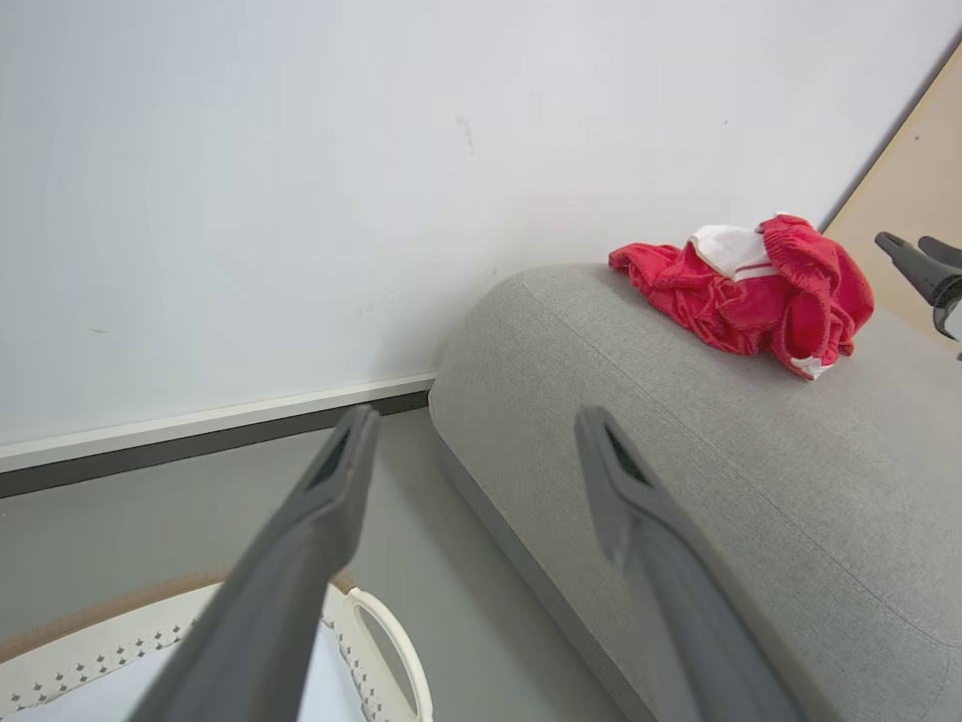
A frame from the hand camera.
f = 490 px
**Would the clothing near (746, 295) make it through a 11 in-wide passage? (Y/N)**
Y.

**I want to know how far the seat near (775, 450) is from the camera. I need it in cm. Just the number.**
40.3

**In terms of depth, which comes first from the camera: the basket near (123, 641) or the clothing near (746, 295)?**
basket

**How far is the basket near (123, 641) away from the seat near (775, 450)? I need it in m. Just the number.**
0.520

